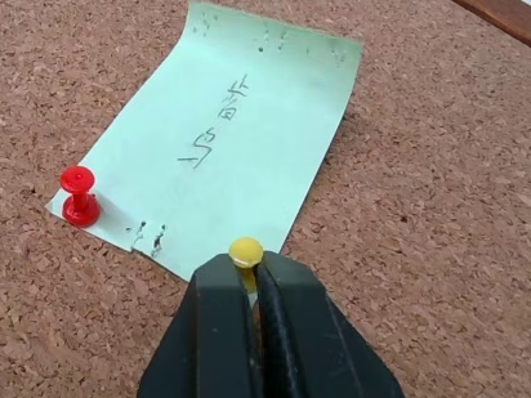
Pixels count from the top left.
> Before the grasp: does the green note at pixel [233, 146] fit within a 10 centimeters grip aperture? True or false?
True
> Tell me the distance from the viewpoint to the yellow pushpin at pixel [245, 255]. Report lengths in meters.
0.096 meters
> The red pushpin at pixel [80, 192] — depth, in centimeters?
10.2 centimeters
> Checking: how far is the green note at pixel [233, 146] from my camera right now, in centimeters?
12.8 centimeters
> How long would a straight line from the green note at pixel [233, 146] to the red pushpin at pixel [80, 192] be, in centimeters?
4.4 centimeters
